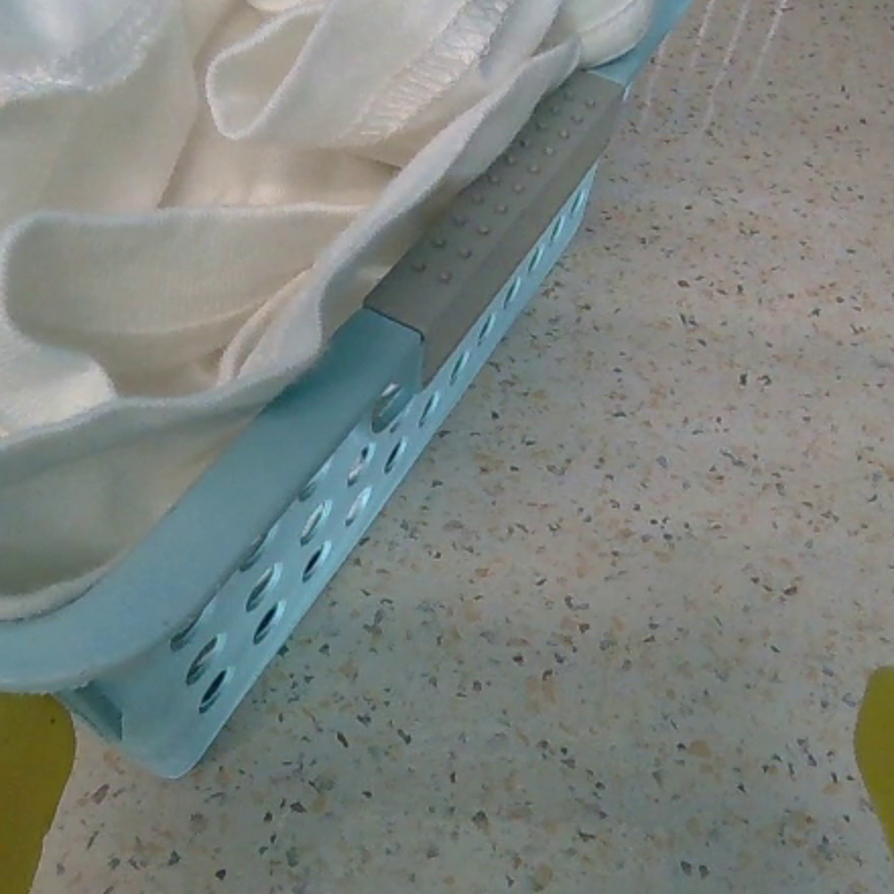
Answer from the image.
1. Does the overhanging shirt at <102, 224> appear on the left or right relative to the tool tip?
To grasp the overhanging shirt at <102, 224>, the jaws have to slide left.
2. What depth does the camera see the overhanging shirt at <102, 224> at?
The distance from the camera to the overhanging shirt at <102, 224> is 0.105 m.
3. In the camera's picture, would you move the gripper up or down to point at the overhanging shirt at <102, 224>?
To face the overhanging shirt at <102, 224> head-on, the arm should shift in its camera frame up.
